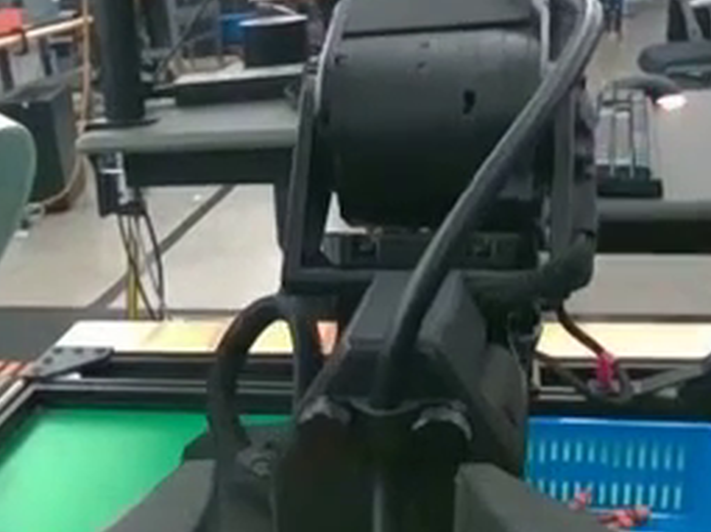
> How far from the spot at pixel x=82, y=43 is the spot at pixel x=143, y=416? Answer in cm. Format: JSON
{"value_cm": 435.1}
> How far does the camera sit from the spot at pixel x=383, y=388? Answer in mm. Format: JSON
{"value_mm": 191}
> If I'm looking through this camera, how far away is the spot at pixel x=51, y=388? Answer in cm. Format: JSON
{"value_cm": 70.5}
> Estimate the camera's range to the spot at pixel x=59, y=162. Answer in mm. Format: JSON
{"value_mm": 4151}
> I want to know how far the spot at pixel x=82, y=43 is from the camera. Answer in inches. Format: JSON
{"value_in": 183.1}
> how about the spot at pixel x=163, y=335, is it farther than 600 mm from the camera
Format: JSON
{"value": true}
